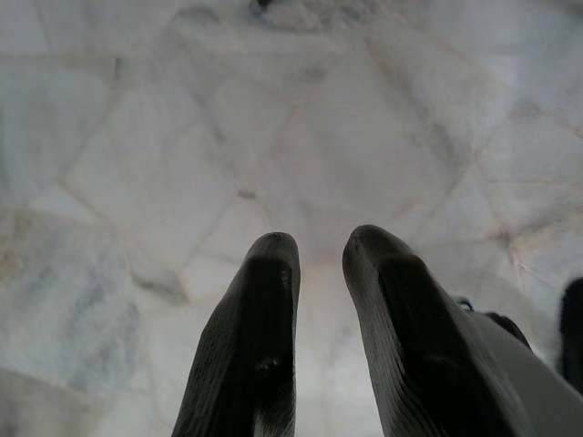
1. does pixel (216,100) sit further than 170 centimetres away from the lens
No.
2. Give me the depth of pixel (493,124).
About 66 centimetres.
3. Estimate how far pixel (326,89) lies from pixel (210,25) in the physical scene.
I get 29 centimetres.
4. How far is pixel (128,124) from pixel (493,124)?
approx 73 centimetres
